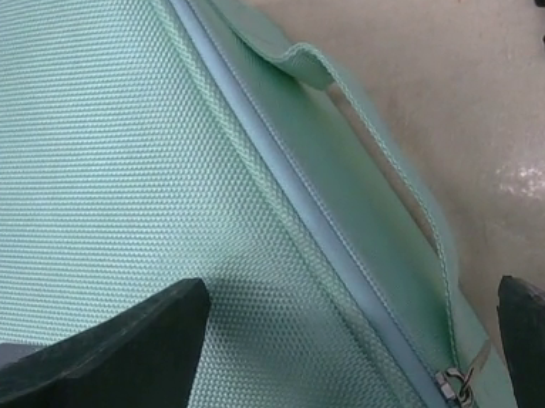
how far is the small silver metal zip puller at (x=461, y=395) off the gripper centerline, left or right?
right 2.8 cm
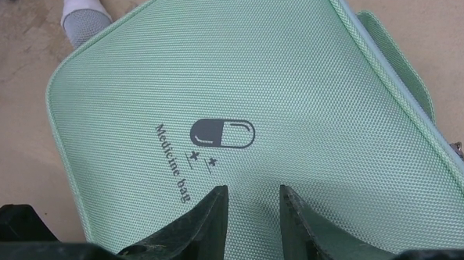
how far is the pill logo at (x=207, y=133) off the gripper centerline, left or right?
left 2.6 cm
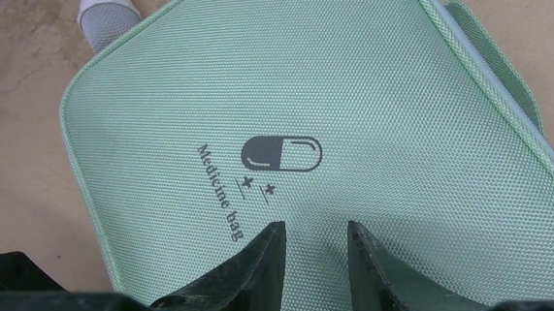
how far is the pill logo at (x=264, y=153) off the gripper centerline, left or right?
left 2.4 cm
